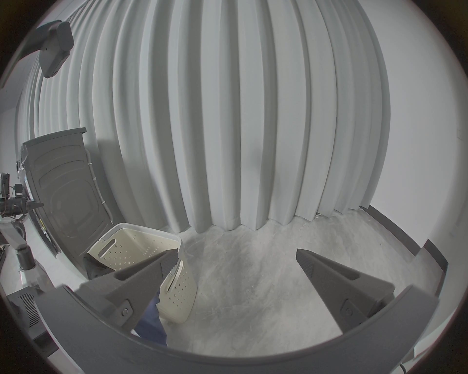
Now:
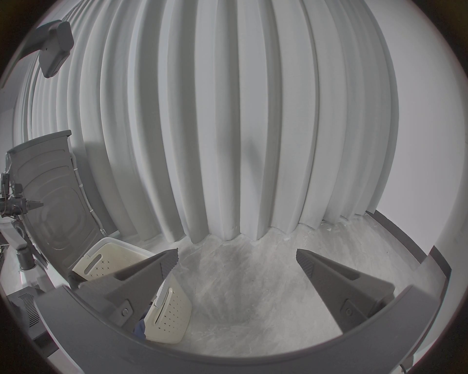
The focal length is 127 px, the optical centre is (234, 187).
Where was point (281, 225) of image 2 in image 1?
[278, 217]
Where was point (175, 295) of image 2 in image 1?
[184, 270]
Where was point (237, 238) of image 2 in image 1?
[238, 228]
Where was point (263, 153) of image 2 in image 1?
[260, 150]
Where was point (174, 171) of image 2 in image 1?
[183, 166]
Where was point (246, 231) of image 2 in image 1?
[246, 223]
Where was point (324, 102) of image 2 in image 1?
[315, 105]
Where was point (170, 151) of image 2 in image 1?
[180, 148]
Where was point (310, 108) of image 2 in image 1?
[302, 111]
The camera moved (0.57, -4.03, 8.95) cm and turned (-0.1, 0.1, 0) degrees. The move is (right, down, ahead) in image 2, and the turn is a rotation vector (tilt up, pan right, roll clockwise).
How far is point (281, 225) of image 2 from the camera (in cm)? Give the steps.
In image 1: (278, 217)
Lens distortion: small
Without the rotation = (278, 217) rotated by (0.1, -0.1, 0) degrees = (278, 217)
Shift in y = 217 − 225 = -8 px, too small to triangulate
Estimated depth ≈ 82.7 cm
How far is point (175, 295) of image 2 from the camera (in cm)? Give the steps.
In image 1: (184, 270)
Lens distortion: too large to triangulate
Estimated depth ≈ 30.2 cm
